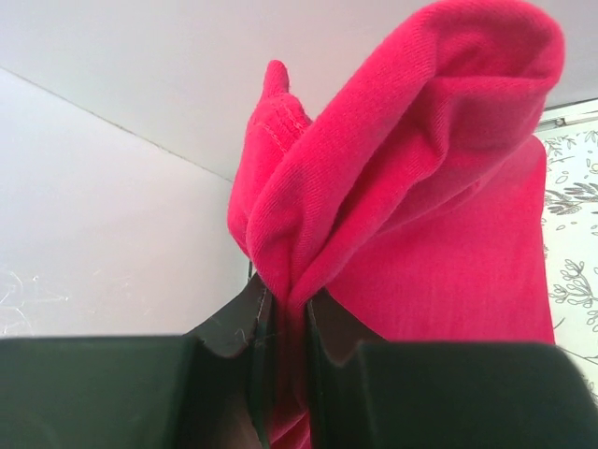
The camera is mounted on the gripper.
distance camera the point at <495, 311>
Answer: Roughly 19.1 centimeters
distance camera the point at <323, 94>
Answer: Roughly 33.3 centimeters
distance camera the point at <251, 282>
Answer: Roughly 12.1 centimeters
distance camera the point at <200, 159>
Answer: Roughly 46.7 centimeters
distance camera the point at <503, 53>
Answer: Roughly 10.7 centimeters
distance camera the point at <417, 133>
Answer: Roughly 11.4 centimeters
